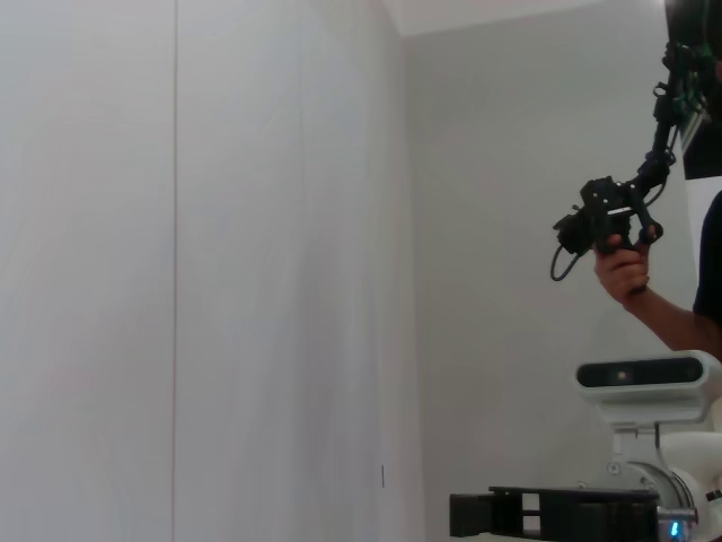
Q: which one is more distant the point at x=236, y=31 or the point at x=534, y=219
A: point at x=534, y=219
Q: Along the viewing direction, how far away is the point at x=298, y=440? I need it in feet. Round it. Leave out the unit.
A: 3
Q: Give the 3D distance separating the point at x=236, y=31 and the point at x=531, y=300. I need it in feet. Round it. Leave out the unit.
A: 3
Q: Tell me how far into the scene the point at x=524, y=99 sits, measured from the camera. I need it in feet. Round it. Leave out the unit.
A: 6
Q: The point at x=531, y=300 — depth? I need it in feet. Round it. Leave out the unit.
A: 6
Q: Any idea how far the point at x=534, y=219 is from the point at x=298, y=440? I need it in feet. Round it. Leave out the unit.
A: 3
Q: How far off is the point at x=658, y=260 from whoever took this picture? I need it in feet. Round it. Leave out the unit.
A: 5
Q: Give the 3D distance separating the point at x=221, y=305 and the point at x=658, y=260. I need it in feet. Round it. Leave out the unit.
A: 4
